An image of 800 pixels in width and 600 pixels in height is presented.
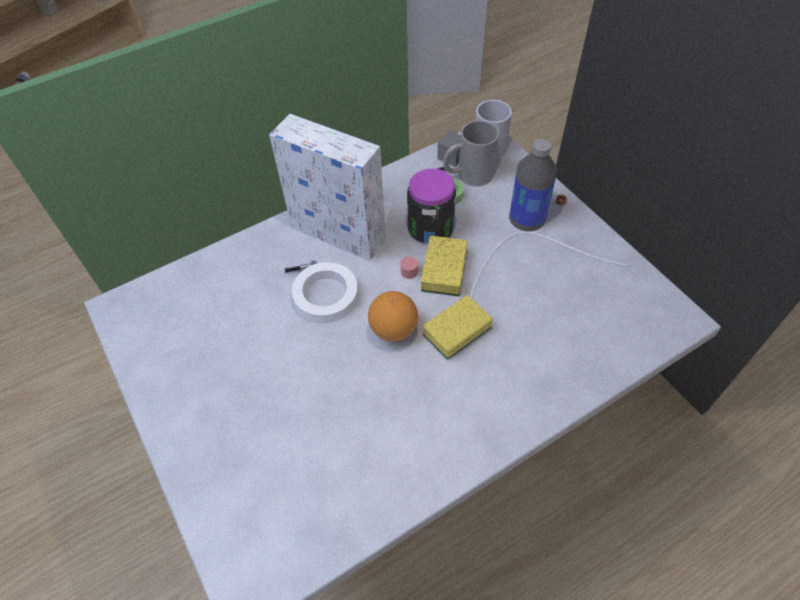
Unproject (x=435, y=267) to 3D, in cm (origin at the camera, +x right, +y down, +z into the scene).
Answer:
(6.1, -5.6, 110.4)

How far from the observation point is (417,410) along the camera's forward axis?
98.4 cm

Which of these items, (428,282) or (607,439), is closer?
(428,282)

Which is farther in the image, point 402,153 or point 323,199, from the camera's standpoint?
point 402,153

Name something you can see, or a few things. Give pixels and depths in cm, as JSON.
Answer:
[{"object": "jar", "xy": [431, 205], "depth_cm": 109.1}]

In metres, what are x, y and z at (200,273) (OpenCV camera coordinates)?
(-0.356, -0.047, 1.149)

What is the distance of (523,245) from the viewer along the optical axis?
1168 millimetres

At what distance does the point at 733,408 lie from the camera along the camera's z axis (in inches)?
64.26

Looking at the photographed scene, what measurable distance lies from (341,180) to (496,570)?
0.94 metres

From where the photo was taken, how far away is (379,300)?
1.02 meters

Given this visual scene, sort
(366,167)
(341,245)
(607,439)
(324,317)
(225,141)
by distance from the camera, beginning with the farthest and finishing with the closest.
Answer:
1. (607,439)
2. (225,141)
3. (341,245)
4. (324,317)
5. (366,167)

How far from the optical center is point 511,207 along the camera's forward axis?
3.862ft

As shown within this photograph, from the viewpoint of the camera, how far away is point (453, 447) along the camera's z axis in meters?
0.95

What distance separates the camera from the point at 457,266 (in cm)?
110.4

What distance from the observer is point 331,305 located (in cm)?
107.2

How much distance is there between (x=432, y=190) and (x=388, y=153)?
29.17 inches

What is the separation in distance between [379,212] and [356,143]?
0.14 metres

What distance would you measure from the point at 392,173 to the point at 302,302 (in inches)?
14.19
